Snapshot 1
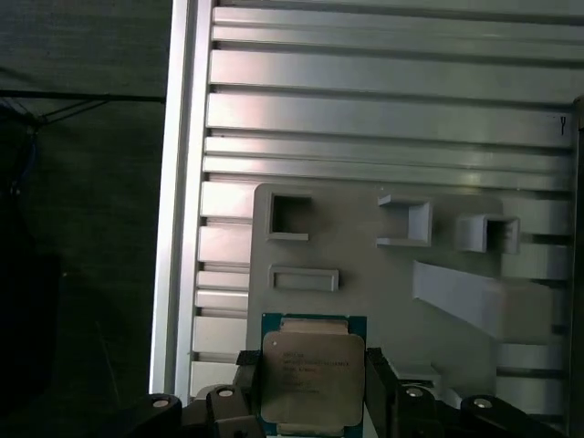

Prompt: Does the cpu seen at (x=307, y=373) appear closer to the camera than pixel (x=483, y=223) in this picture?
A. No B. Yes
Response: B

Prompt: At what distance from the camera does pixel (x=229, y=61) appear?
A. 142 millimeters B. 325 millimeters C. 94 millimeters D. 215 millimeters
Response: B

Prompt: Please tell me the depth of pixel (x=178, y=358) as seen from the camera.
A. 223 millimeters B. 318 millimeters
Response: B

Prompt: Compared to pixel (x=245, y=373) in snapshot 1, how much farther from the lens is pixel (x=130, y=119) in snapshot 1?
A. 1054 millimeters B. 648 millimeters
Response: A

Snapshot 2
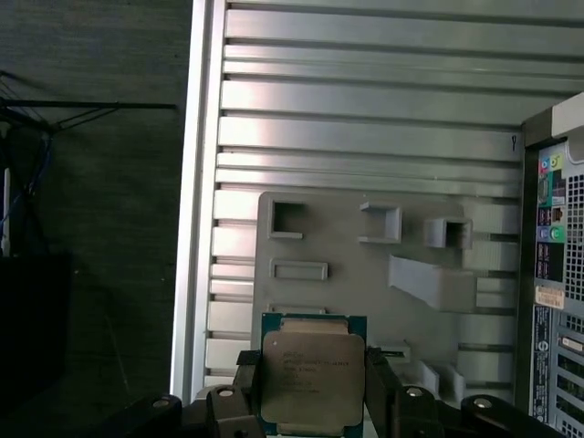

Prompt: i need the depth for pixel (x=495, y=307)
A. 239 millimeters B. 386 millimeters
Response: B

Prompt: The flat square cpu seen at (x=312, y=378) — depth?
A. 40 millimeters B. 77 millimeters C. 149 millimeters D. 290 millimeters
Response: C

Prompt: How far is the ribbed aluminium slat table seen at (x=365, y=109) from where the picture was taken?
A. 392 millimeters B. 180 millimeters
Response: A

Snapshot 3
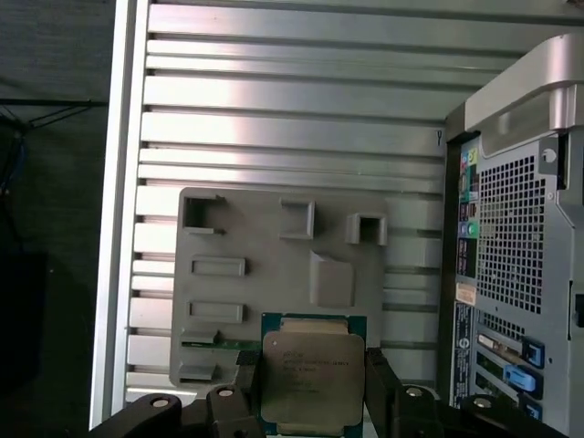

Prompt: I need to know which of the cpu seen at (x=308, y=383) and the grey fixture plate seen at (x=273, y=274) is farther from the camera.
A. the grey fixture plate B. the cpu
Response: A

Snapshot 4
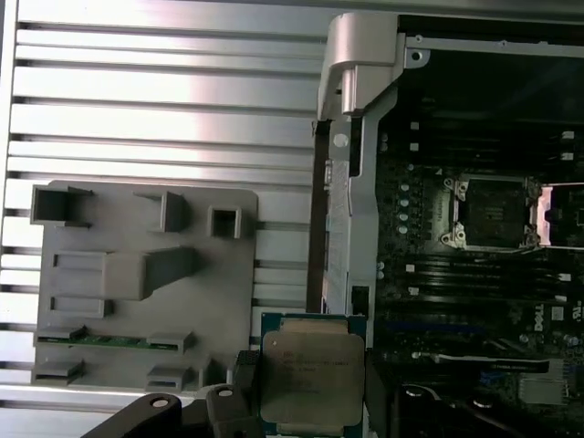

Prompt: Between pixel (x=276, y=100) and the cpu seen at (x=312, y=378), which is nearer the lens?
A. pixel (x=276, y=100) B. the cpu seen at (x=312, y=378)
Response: B

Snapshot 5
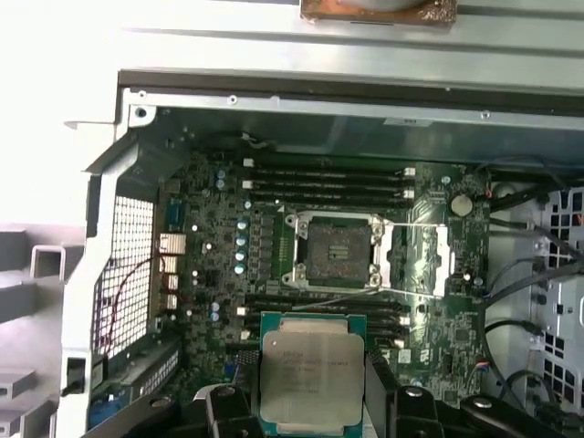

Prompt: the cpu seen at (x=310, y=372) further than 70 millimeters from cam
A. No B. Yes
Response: B

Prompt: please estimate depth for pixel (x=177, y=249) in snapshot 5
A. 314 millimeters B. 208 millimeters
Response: A

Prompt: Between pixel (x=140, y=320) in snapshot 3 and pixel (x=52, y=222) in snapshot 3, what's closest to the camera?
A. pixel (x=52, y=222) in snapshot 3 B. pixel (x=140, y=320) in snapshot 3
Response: B

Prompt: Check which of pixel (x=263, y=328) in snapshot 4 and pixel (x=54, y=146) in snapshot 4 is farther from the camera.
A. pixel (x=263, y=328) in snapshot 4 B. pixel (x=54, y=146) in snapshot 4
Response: B

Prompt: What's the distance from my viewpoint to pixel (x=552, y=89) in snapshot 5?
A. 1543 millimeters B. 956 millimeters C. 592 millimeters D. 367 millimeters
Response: D

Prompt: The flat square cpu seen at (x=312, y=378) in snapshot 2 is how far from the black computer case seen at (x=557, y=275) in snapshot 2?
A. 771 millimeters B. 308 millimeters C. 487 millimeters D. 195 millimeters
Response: B

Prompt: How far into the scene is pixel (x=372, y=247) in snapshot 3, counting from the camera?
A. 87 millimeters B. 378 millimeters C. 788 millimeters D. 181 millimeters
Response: B

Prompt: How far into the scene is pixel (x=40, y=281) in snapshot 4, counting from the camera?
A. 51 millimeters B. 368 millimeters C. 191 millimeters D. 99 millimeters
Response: B

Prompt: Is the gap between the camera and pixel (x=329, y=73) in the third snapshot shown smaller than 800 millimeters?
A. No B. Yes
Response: B

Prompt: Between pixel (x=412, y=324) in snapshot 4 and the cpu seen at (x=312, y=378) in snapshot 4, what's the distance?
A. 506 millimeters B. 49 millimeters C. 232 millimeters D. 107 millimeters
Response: C

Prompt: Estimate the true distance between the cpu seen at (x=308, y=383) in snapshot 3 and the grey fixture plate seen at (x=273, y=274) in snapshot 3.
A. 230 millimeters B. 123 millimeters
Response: A

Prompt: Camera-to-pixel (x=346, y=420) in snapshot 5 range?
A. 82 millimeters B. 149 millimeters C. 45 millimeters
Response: B

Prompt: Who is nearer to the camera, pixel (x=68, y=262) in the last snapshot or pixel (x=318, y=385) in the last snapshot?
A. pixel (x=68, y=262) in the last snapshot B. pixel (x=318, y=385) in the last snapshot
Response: B

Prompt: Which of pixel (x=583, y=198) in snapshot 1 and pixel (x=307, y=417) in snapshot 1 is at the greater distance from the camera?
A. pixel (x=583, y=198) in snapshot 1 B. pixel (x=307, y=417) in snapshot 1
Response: A

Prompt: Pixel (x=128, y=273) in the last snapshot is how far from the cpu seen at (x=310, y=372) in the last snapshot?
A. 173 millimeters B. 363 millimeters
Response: A

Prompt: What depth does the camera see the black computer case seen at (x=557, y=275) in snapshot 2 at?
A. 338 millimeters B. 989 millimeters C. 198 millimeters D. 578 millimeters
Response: A

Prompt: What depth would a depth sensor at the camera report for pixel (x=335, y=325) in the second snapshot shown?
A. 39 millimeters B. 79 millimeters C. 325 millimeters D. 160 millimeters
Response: D

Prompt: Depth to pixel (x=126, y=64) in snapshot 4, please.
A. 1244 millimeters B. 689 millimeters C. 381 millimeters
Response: C

